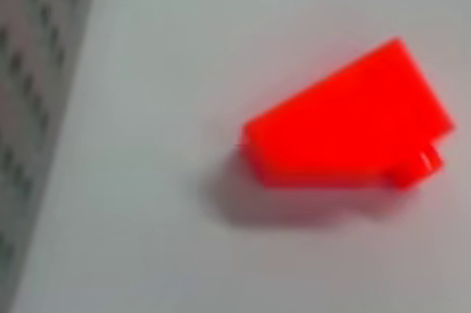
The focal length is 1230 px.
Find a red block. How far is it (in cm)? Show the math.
Location: (370, 122)
Edges: (275, 186), (433, 95)
Size in pixels = √((433 - 275)² + (186 - 95)²) = 182 px
Actual size ≈ 3.2 cm
Distance = focal length · actual size / size in pixels = 1230 · 3.2 / 182 = 21.6 cm
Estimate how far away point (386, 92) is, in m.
0.21
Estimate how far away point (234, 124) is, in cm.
22.5
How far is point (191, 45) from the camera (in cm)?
22.8
